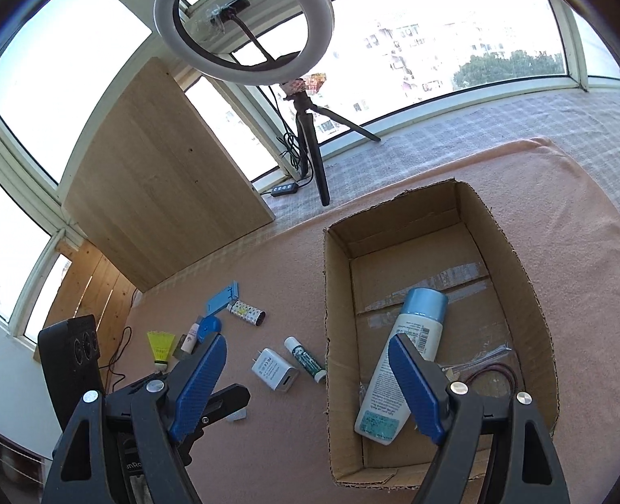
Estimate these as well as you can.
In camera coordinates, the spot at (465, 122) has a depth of 37.3 cm.
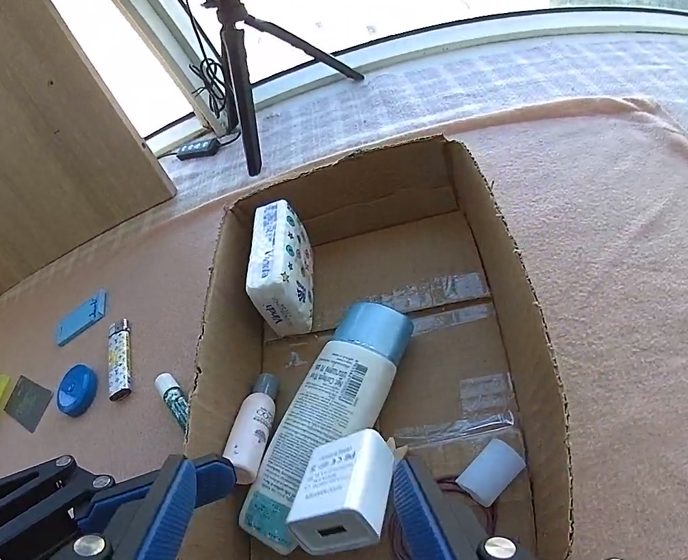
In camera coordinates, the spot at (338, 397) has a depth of 20.9 cm.
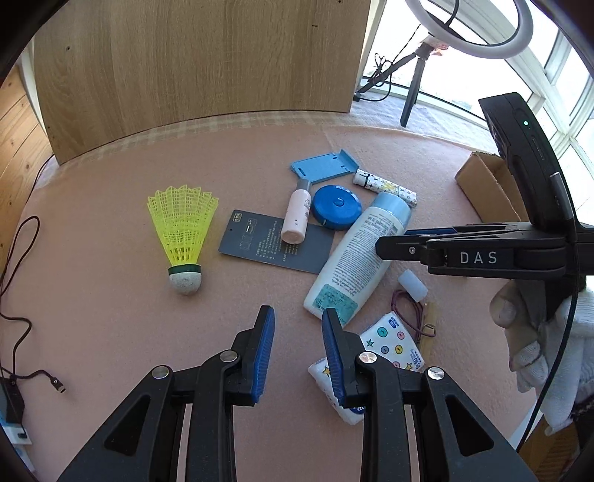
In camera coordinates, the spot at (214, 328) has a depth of 16.2 cm.
